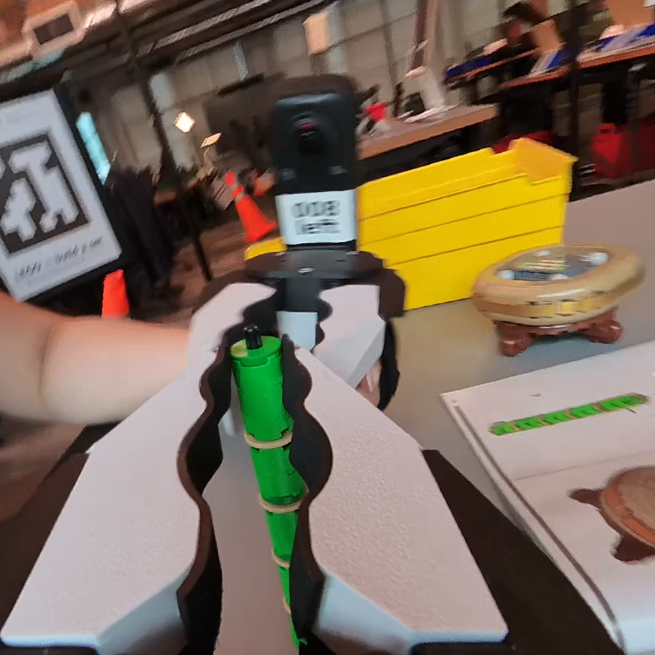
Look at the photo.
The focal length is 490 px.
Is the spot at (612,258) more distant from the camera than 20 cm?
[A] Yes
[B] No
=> A
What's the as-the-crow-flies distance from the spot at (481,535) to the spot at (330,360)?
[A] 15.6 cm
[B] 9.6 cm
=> B
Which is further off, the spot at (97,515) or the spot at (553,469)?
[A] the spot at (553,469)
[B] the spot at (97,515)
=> A
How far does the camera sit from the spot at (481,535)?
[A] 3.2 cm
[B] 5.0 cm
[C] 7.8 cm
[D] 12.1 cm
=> C
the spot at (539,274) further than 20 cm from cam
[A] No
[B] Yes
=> B
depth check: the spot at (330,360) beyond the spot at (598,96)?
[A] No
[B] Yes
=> A
